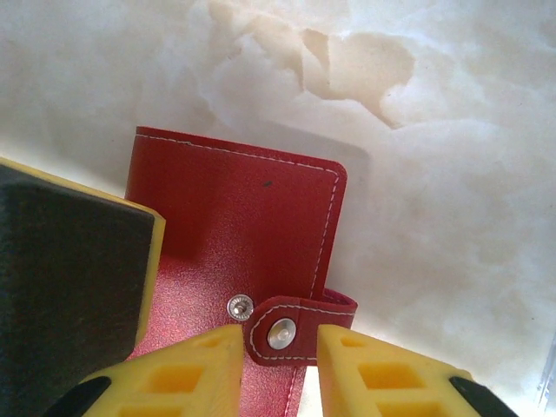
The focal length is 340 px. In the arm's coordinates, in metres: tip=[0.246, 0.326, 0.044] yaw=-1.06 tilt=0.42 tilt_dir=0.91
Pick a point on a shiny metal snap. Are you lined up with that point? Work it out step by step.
Shiny metal snap: at (282, 330)
Spot straight below the gripper: (285, 328)
Offset right in the picture ≈ -0.002 m
Offset up in the picture ≈ -0.001 m
Picture right, in the arm's axes = (cos(yaw), sin(yaw)) = (cos(-1.06), sin(-1.06)) = (0.489, -0.872)
Picture up, in the arm's axes = (-sin(yaw), cos(yaw)) = (0.872, 0.489)
Move = offset right · picture right + offset up · picture up = -0.002 · (0.489, -0.872) + (-0.001) · (0.872, 0.489) = (-0.002, 0.001) m
New position = tip + move = (0.246, 0.326) + (-0.002, 0.001) = (0.244, 0.327) m
Distance to move = √((-0.002)² + 0.001²) = 0.002 m
Lined up (within 0.02 m)? 0.002 < 0.02, so yes
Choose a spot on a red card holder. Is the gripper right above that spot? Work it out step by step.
Red card holder: at (249, 212)
Spot straight below the gripper: (285, 328)
Offset right in the picture ≈ -0.013 m
Offset up in the picture ≈ 0.034 m
Picture right, in the arm's axes = (cos(yaw), sin(yaw)) = (cos(-1.06), sin(-1.06)) = (0.489, -0.872)
Picture up, in the arm's axes = (-sin(yaw), cos(yaw)) = (0.872, 0.489)
Move = offset right · picture right + offset up · picture up = -0.013 · (0.489, -0.872) + 0.034 · (0.872, 0.489) = (0.023, 0.028) m
New position = tip + move = (0.246, 0.326) + (0.023, 0.028) = (0.269, 0.354) m
Distance to move = √(0.023² + 0.028²) = 0.036 m
Lined up (within 0.02 m)? 0.036 ≥ 0.02, so no
